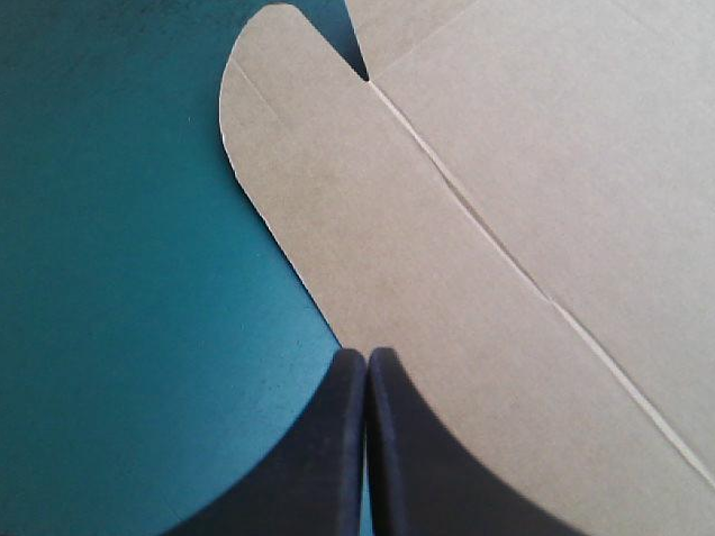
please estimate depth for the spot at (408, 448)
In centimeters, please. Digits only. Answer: 8.1
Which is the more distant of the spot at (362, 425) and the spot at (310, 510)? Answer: spot at (362, 425)
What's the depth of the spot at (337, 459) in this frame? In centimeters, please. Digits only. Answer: 7.8
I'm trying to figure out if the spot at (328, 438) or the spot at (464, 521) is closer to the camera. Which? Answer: spot at (464, 521)
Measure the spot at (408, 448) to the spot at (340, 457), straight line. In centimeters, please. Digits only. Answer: 1.0
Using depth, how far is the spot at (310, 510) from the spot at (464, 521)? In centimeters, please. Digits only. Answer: 1.7
